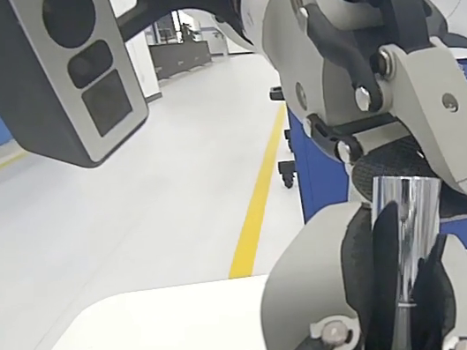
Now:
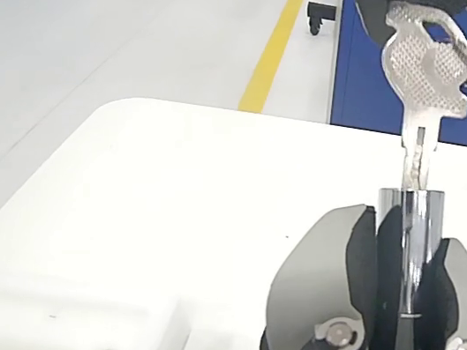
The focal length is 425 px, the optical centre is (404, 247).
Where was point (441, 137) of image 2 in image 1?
hidden
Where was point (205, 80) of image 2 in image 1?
[197, 254]
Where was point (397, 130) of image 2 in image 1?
hidden
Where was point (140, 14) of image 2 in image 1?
[132, 212]
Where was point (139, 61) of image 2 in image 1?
[135, 253]
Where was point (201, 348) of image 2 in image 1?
out of view
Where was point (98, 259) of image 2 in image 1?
out of view
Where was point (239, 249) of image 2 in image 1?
out of view
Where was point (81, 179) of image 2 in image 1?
out of view
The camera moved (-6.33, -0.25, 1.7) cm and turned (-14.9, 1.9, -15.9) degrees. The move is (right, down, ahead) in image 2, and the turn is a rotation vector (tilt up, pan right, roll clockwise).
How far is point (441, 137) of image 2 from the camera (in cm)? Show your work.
Same point in image 1: hidden, so can't triangulate
Depth ~ 124.0 cm
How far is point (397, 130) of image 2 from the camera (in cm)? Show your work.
Same point in image 1: hidden, so can't triangulate
Depth ~ 120.5 cm
